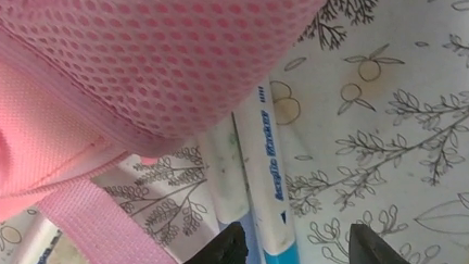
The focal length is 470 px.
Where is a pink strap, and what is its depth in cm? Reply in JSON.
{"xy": [97, 238], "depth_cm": 16.4}
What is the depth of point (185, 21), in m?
0.096
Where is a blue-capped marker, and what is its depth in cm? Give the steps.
Pixel: (279, 221)
Edge pixels: (249, 202), (287, 195)
Span in pixels = √((287 - 249)² + (202 - 195)²) = 39 px
True span ≈ 1.4 cm
Distance = focal length × true span / span in pixels = 470 × 1.4 / 39 = 16.9 cm
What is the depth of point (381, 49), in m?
0.140
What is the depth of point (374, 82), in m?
0.145
